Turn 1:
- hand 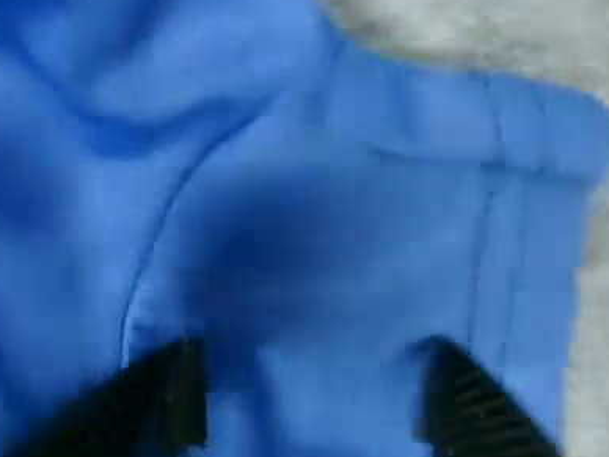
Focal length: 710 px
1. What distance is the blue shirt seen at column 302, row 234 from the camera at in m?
0.112
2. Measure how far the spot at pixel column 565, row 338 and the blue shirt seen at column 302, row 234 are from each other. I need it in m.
0.051
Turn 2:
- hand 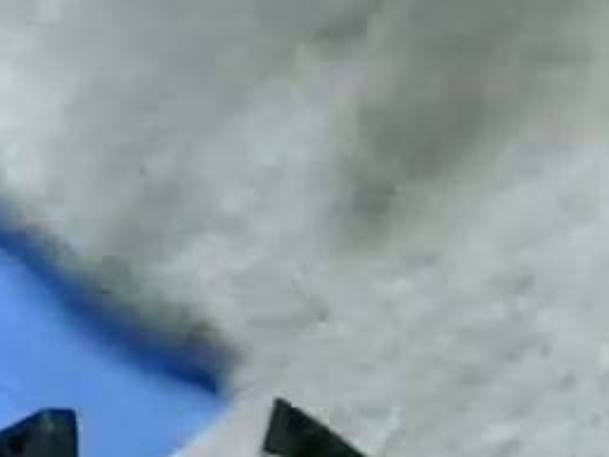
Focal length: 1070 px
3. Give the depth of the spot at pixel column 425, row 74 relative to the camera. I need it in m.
0.125
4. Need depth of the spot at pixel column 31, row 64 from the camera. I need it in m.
0.111
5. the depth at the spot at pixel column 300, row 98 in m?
0.123
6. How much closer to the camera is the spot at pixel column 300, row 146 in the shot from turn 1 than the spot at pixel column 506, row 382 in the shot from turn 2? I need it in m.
0.072
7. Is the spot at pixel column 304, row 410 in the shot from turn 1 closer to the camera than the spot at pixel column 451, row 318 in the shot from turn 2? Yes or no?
yes
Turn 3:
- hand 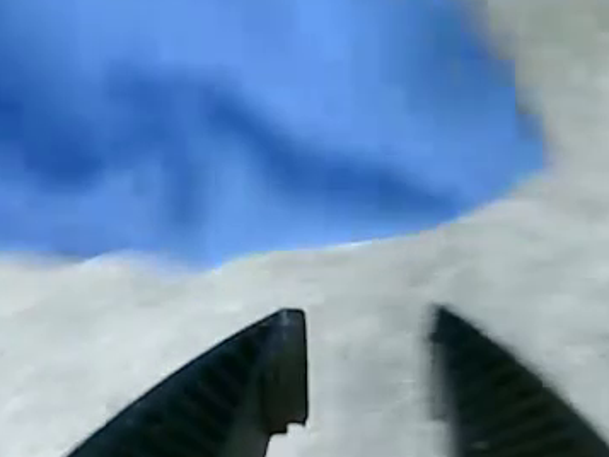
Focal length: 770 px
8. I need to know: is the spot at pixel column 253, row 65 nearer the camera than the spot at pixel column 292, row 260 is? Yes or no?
yes
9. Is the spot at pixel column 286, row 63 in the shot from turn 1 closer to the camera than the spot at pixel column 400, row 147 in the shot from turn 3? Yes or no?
yes
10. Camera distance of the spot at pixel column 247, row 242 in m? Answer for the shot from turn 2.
0.138
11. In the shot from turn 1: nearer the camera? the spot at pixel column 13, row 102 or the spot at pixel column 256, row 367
spot at pixel column 13, row 102
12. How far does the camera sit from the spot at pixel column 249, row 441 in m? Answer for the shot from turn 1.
0.130
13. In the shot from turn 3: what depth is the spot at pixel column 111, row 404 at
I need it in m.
0.233
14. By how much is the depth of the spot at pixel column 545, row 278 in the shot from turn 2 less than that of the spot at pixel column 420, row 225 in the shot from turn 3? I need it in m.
0.036
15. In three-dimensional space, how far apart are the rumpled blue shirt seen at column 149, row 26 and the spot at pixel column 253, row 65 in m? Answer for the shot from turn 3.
0.023
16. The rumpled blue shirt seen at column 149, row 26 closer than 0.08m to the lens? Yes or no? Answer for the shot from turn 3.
no
